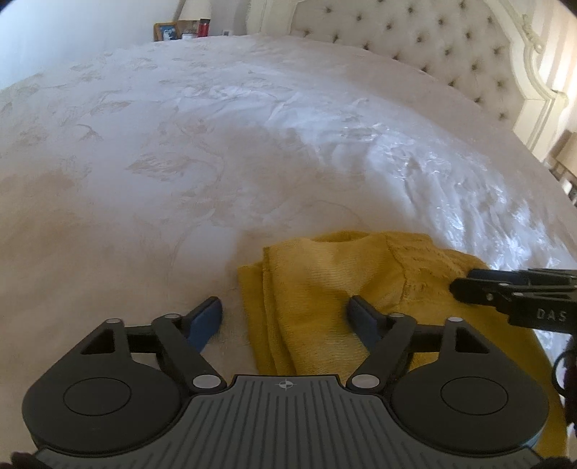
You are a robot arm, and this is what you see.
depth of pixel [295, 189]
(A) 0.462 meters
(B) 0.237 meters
B
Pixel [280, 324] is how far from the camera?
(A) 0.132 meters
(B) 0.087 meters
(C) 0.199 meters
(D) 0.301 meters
A
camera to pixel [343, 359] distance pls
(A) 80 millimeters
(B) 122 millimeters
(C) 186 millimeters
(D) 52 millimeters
B
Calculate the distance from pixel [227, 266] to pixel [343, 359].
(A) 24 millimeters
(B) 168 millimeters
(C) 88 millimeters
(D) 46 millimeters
C
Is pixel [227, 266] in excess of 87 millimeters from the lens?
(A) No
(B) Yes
B
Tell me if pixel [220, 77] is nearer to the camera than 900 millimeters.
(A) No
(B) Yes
B
